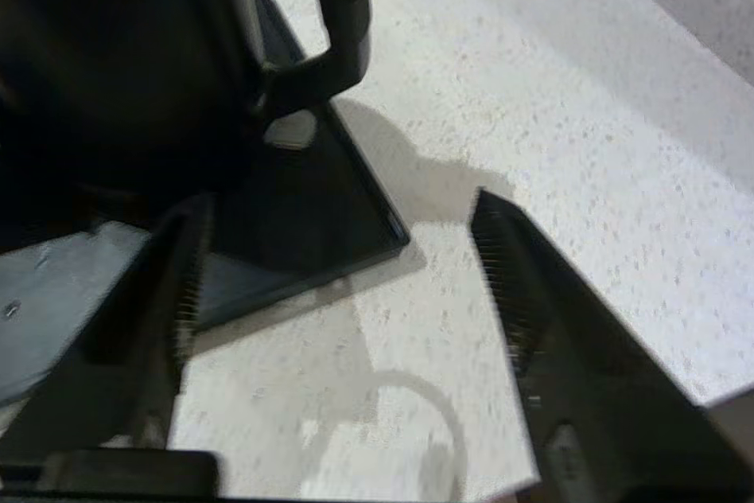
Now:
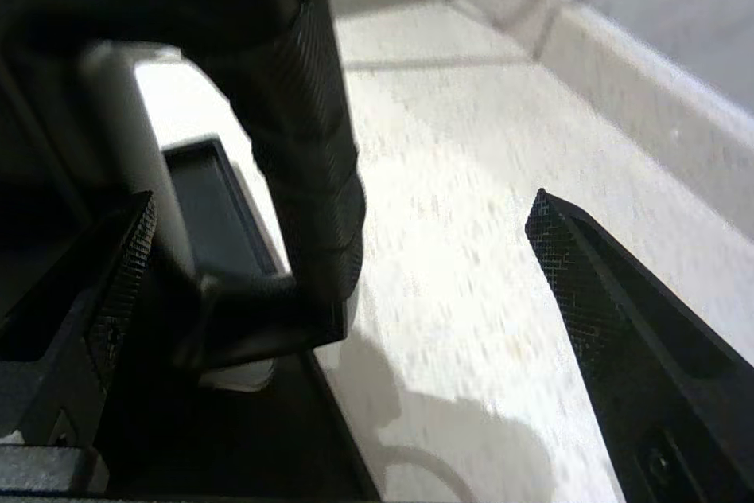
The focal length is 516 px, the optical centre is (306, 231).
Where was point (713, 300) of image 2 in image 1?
[649, 78]
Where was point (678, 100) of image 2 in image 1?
out of view
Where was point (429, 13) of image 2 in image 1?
out of view
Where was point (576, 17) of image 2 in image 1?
out of view
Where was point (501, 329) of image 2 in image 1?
[478, 104]
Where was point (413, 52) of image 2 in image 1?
out of view
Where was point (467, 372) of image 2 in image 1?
[449, 132]
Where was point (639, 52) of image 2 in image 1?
out of view
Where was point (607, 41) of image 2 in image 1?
out of view
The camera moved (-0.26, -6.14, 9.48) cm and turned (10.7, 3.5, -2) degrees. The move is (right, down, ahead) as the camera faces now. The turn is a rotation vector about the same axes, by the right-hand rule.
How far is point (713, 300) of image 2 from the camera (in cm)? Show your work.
Match in image 1: (649, 78)
Lens distortion: small
Corrected for the turn = (649, 78) rotated by (-10.7, -3.5, 2) degrees = (598, 193)
Parallax in x = 598 - 713 = -115 px
Pixels from centre = 598 - 306 = 292 px
Depth = (focal length × move right - pixels from centre × move ahead) / parallax = (516 × (-0.26) - 292 × 9.48) / (-115) = (-134.16 - 2768.16) / (-115) = -2902.32 / (-115) = 25.2 cm
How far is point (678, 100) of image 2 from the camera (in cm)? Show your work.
Match in image 1: out of view, so can't triangulate
Depth by eye ≈ 30.0 cm
